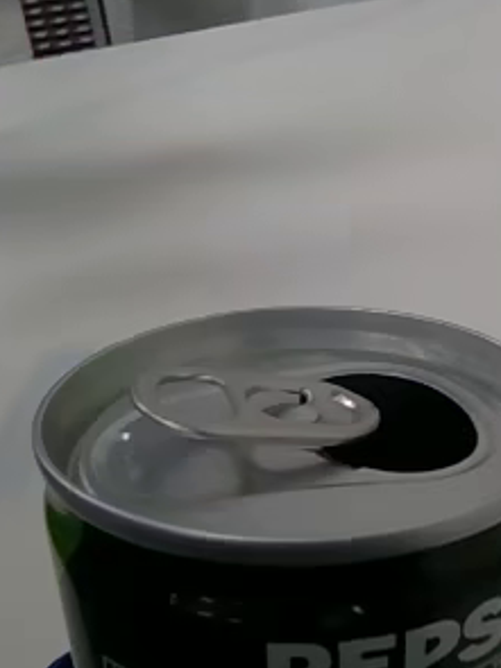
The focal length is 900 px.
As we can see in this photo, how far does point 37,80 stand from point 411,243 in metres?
0.428

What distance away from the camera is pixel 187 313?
34.2 centimetres

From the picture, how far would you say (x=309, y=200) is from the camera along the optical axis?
42.6 centimetres

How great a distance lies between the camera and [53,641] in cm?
20.9

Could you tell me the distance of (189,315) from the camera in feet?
1.121

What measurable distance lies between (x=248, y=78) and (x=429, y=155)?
220mm

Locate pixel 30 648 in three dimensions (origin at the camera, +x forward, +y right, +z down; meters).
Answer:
(0.208, -0.051, 0.073)

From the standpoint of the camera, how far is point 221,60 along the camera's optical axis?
0.687 meters

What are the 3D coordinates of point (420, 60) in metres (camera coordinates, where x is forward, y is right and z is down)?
(0.630, 0.121, -0.194)

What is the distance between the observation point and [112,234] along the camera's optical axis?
417mm

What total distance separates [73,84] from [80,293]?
351 mm

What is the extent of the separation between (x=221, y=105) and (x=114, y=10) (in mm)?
2225

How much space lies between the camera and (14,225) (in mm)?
443

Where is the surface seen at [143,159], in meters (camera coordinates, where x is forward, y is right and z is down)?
(0.508, -0.059, -0.098)

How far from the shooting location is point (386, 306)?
12.94 inches

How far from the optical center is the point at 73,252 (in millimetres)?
407
